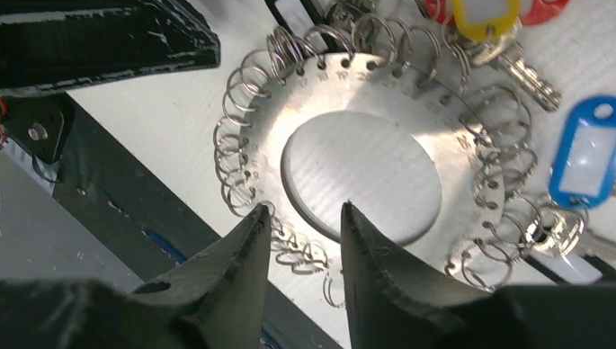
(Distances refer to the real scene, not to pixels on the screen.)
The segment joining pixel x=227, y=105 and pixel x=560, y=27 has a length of 159 mm.
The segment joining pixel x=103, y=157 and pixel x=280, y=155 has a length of 154 mm.
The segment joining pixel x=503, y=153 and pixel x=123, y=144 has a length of 238 mm.
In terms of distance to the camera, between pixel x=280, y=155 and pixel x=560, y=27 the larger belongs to pixel x=280, y=155.
